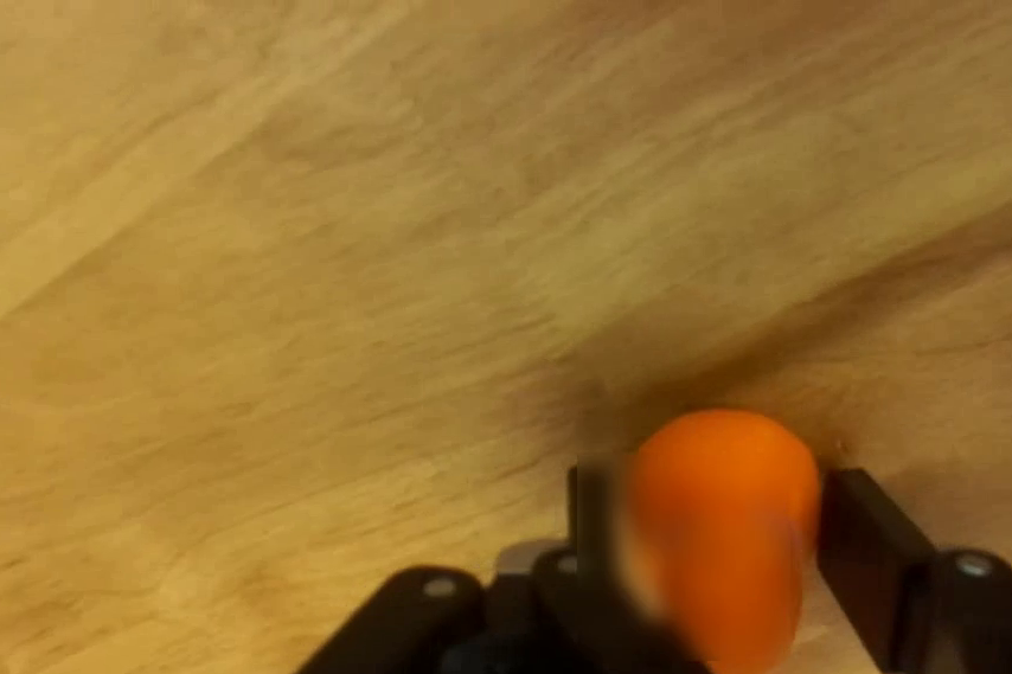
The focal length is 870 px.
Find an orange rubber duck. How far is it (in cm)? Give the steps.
Location: (728, 534)
Edge pixels: (691, 413), (785, 652)
Span in the image = √((785 − 691)² + (652 − 413)²) = 257 px
Real span ≈ 4.5 cm
Distance = focal length × real span ÷ span in the image = 870 × 4.5 ÷ 257 = 15.2 cm
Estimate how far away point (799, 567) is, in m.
0.15
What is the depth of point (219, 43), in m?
0.15
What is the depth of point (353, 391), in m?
0.18
